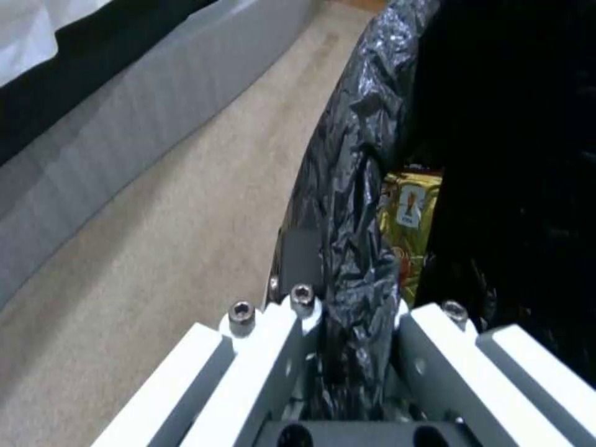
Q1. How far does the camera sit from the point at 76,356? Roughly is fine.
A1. 46 centimeters.

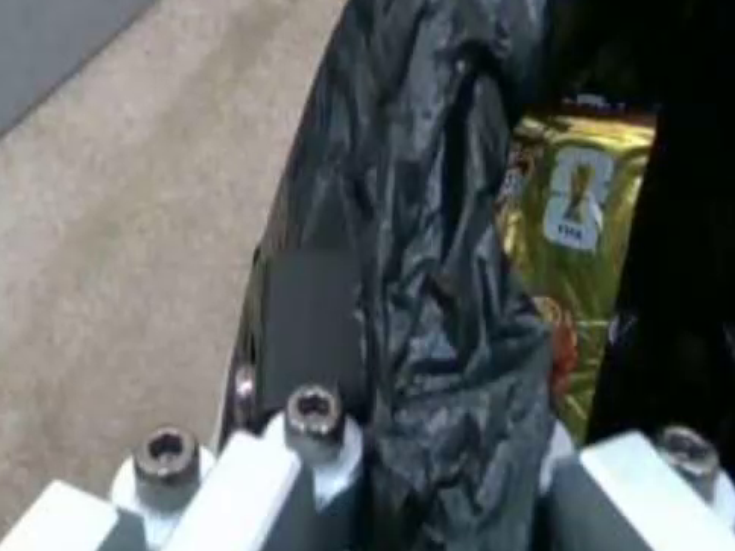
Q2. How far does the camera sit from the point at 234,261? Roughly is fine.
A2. 60 centimeters.

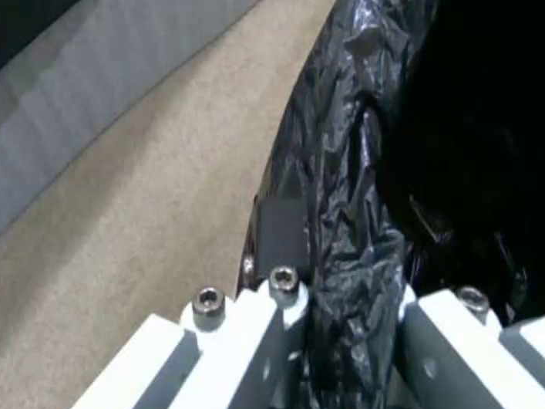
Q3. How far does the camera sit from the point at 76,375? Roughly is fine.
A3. 44 centimeters.

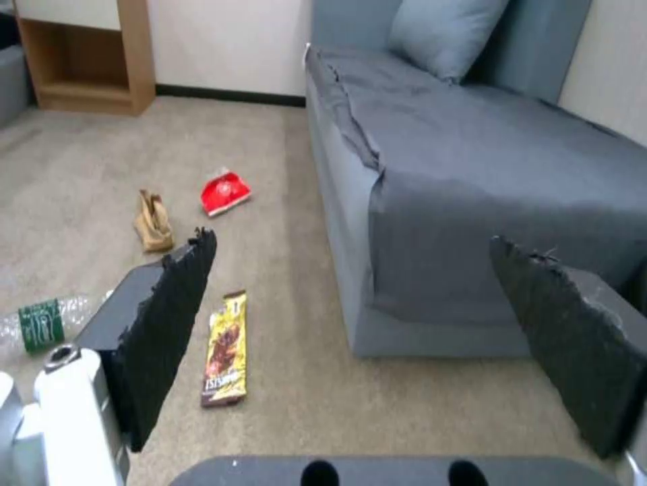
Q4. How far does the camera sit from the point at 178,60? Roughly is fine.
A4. 174 centimeters.

